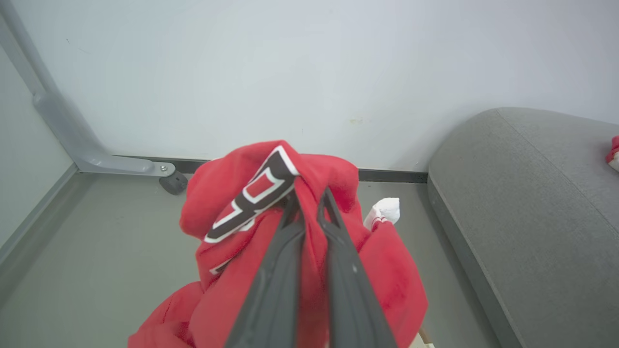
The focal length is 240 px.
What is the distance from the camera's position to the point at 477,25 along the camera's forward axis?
44.5cm

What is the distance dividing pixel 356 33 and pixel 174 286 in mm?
620

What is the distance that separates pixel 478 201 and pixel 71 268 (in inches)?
34.14

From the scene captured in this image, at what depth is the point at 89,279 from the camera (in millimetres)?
450

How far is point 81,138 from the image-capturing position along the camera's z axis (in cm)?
52.4

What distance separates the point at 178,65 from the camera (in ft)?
1.51

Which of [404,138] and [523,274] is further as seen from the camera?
[404,138]

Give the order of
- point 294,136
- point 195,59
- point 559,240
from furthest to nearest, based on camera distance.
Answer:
point 294,136 > point 195,59 > point 559,240

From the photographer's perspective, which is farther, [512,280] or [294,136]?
[294,136]

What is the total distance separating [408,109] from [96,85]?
0.70 m

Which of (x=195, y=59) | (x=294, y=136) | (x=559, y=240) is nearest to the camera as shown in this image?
(x=559, y=240)

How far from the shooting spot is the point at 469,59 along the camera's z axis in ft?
1.62

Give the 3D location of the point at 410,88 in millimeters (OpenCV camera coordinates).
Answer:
(228, -223, 539)

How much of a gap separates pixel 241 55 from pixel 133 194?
45.2 cm

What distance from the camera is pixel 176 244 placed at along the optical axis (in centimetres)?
53.1

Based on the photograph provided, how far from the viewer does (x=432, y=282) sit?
57.3 centimetres

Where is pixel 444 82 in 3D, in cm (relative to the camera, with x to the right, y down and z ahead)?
(30.5, -23.6, 53.4)

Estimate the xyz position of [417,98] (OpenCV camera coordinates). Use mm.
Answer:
(255, -208, 561)

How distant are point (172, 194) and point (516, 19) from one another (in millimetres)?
870

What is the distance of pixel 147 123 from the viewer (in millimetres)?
548

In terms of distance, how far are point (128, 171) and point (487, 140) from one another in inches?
32.76

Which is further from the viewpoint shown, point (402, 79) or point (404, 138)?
point (404, 138)

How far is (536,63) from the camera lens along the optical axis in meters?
0.51
